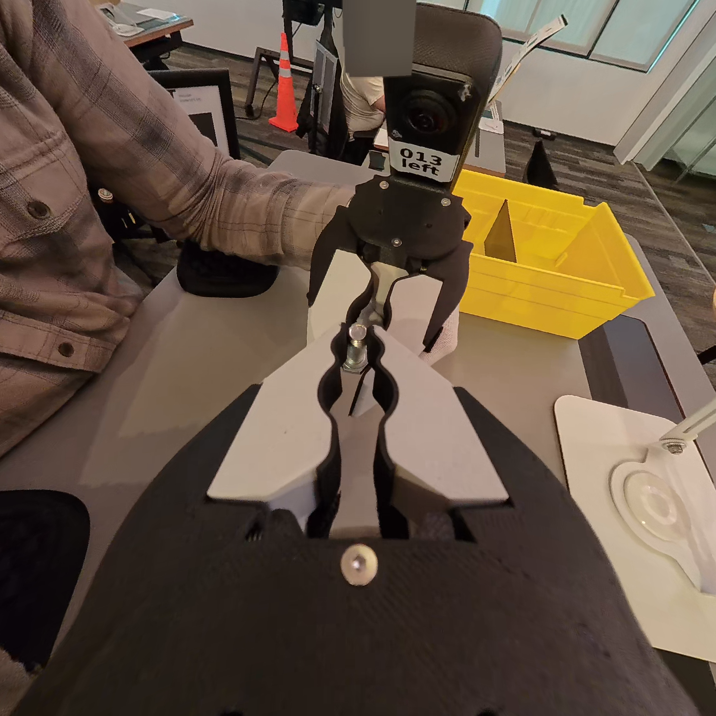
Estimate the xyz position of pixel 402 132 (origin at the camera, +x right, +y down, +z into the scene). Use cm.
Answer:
(2.2, -11.2, 14.9)

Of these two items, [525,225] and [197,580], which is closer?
[197,580]

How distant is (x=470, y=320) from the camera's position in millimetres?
426

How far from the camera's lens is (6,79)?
0.655 ft

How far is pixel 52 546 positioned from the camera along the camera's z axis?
220 mm

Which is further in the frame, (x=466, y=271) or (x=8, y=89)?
(x=8, y=89)

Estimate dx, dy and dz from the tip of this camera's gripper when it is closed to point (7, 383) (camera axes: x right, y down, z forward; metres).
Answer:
(-0.266, 0.034, 0.076)

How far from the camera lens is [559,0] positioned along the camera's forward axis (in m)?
3.26

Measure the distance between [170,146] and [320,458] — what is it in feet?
1.18

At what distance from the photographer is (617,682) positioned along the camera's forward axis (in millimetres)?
39

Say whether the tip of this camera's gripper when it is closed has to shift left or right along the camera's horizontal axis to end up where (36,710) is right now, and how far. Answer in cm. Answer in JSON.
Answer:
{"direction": "left", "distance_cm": 4.2}

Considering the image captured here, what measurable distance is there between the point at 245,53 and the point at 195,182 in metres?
5.55

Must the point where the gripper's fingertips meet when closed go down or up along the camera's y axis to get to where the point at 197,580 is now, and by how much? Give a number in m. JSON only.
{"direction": "down", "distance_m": 0.050}

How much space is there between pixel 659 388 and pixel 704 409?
0.14 meters

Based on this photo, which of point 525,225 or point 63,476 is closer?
point 63,476

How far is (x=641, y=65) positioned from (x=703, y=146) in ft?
3.94

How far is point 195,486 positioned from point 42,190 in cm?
30.2

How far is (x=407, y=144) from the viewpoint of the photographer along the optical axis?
0.515 feet

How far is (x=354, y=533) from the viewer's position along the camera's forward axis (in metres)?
0.26

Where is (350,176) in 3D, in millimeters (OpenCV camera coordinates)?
(-16, -372, 615)

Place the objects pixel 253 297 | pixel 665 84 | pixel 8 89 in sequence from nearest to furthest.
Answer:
pixel 8 89 → pixel 253 297 → pixel 665 84

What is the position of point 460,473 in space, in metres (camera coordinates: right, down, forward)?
(0.024, 0.026, 0.069)

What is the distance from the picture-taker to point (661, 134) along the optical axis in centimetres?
366.4

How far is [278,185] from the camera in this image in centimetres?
30.9

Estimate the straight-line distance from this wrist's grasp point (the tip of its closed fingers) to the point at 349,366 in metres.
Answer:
0.02

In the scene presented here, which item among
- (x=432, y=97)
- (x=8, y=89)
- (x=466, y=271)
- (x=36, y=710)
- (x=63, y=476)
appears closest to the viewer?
(x=36, y=710)

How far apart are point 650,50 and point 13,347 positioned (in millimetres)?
5886
